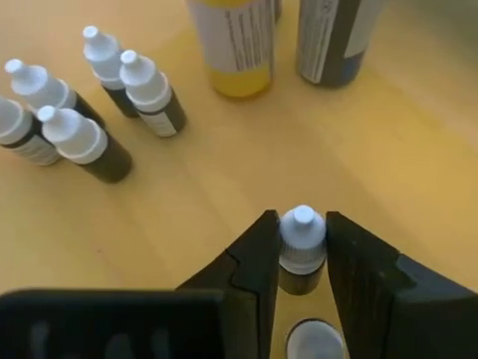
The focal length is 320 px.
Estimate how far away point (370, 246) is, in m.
0.079
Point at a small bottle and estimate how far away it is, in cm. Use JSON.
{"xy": [8, 124], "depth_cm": 13.2}
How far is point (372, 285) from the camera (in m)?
0.068
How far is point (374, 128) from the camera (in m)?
0.165
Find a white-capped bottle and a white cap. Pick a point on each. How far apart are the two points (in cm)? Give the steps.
White-capped bottle: at (149, 91), depth ≈ 13.3 cm
White cap: at (75, 134), depth ≈ 12.2 cm
Gap across the image ≈ 3.1 cm
Depth gap = 13.3 − 12.2 = 1.1 cm
Straight-line distance = √(gap across the image² + depth gap²) = √(3.1² + 1.1²) = 3.3 cm
